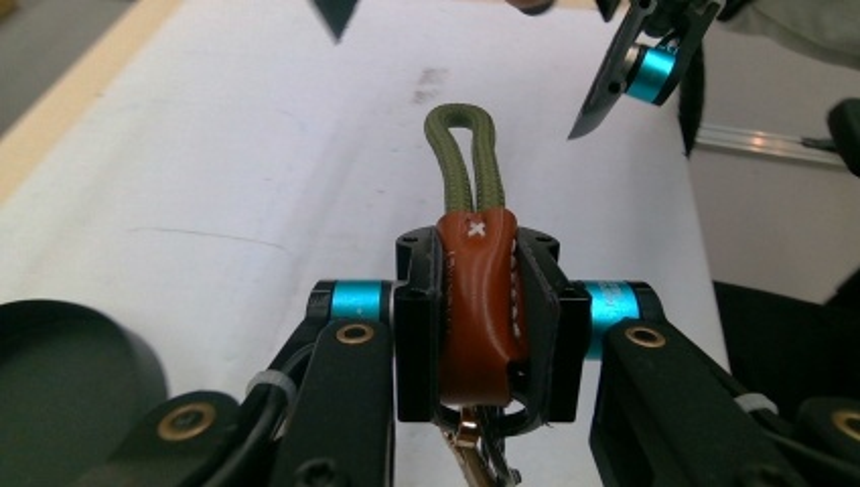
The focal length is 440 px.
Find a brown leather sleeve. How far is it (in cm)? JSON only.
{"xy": [485, 343], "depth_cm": 8.5}
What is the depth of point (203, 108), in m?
0.376
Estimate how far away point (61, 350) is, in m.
0.258
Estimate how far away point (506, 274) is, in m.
0.092
